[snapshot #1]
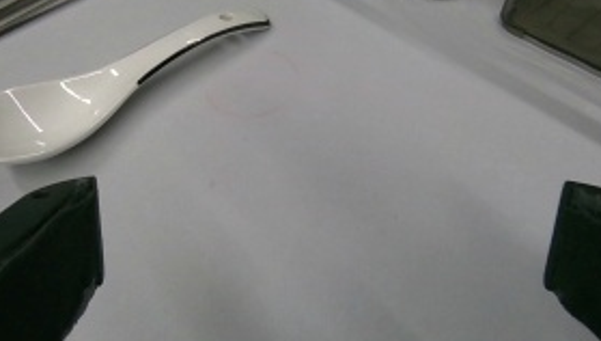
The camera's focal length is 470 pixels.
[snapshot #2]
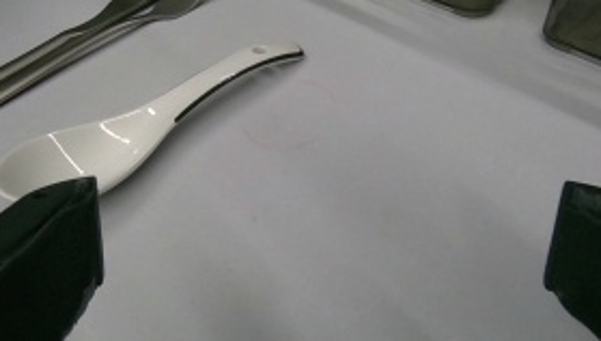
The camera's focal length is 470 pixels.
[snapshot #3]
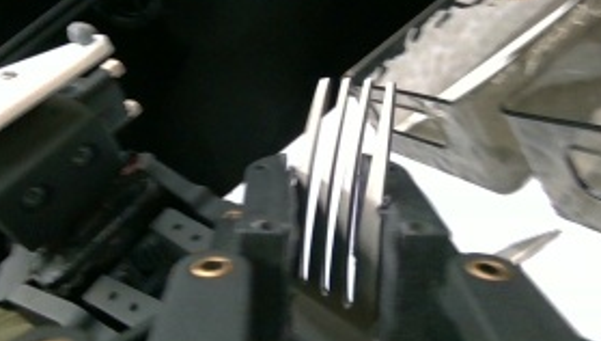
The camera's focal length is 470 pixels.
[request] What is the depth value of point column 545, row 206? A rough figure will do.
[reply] Maybe 277 millimetres.
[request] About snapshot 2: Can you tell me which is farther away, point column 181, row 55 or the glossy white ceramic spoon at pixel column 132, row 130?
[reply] Point column 181, row 55 is deeper.
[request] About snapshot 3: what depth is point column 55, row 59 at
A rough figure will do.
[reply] Around 138 millimetres.
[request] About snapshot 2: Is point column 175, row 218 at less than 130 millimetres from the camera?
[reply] nope
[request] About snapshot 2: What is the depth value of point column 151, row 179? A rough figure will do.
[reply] 181 millimetres, roughly.
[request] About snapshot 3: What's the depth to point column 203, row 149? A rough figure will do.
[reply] Point column 203, row 149 sits about 1175 millimetres away.
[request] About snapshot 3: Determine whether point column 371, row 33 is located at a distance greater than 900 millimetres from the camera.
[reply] yep
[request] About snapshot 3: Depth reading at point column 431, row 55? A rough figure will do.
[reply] About 431 millimetres.
